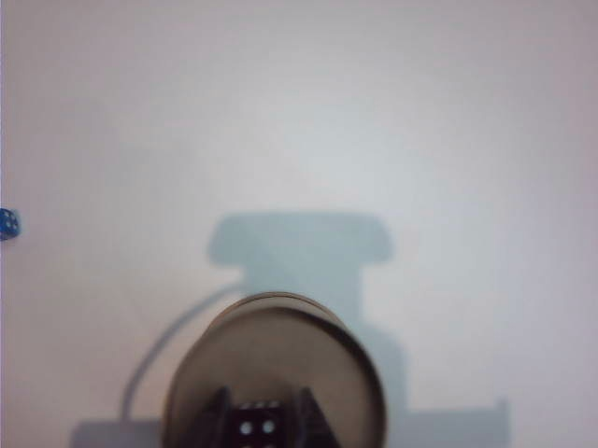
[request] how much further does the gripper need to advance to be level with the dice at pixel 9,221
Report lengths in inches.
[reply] 4 in
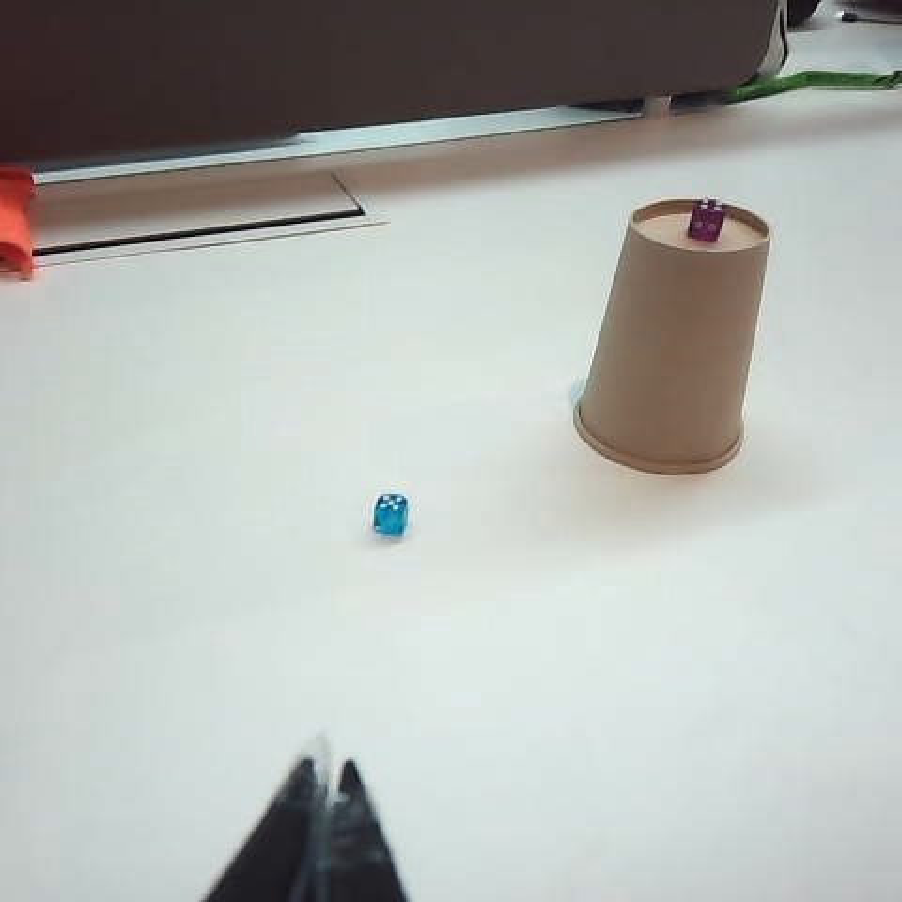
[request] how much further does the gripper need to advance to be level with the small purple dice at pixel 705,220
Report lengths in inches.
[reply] 10 in
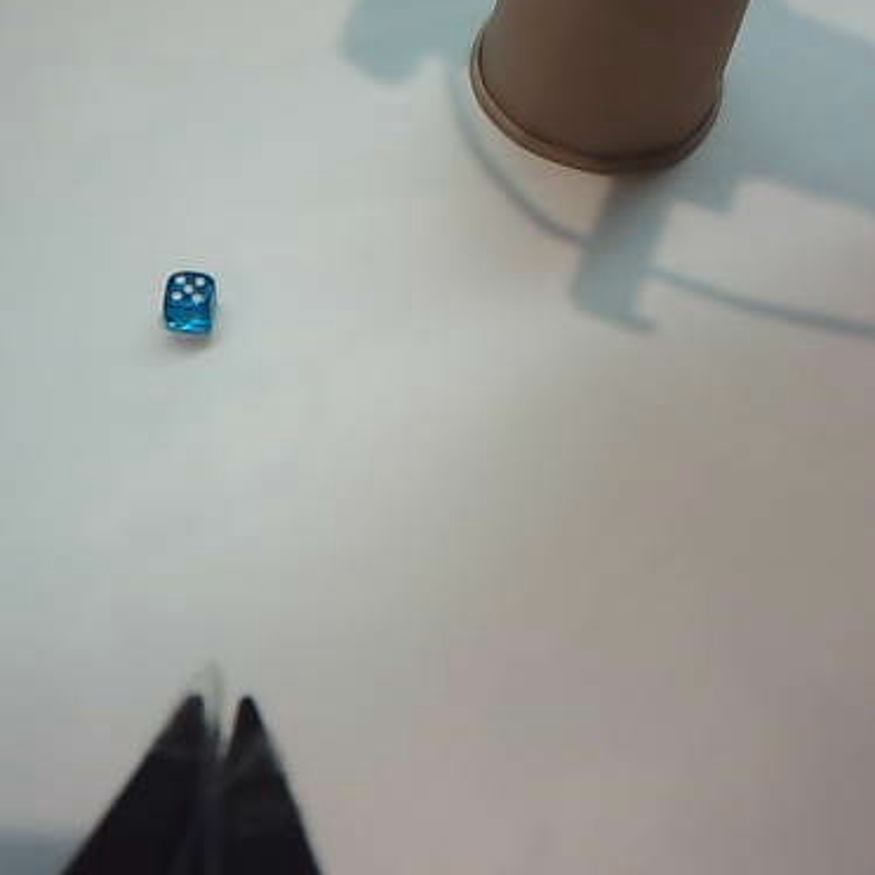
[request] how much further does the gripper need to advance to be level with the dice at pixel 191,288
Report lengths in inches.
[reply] 6 in
